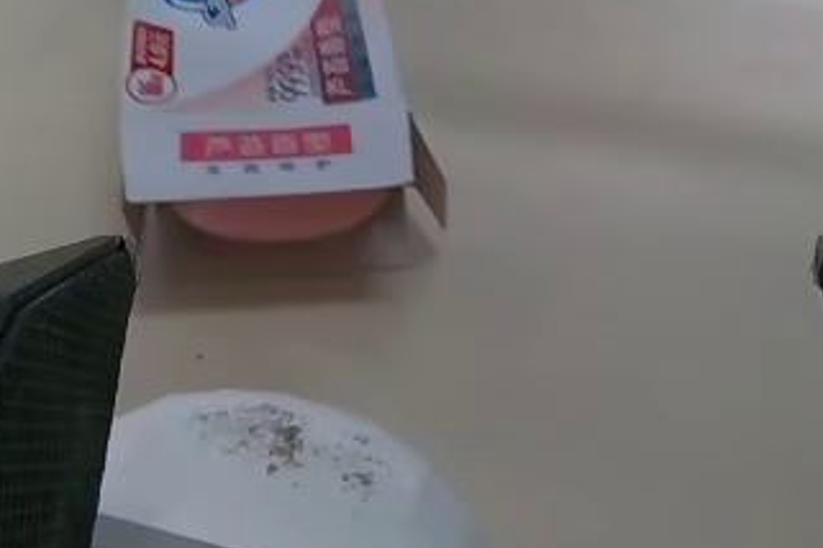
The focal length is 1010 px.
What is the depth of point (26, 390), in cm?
7.3
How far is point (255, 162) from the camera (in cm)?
20.3
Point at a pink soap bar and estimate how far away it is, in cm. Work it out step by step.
Position in the image: (280, 216)
Edge pixels: (189, 225), (378, 213)
Size in the image = √((378 − 189)² + (225 − 213)²) = 189 px
Actual size ≈ 3.9 cm
Depth = focal length × actual size / size in the image = 1010 × 3.9 / 189 = 20.8 cm
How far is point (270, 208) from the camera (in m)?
0.207
